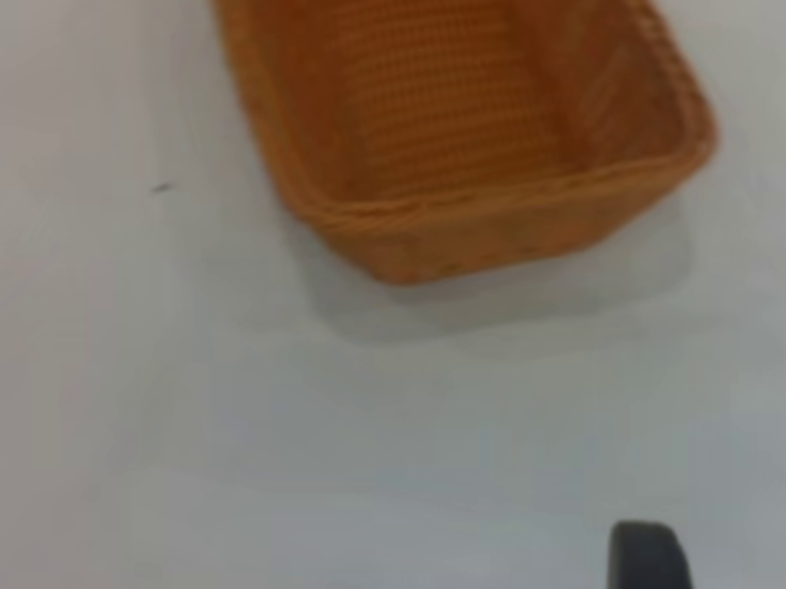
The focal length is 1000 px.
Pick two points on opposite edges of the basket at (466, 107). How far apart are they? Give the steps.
True span ~ 20.2 cm
Opposite edges: (250, 113), (709, 113)
Span in the image = 709 - 250 = 459 px
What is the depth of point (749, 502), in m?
0.46
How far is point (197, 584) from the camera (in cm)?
44.0
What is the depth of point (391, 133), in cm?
55.8
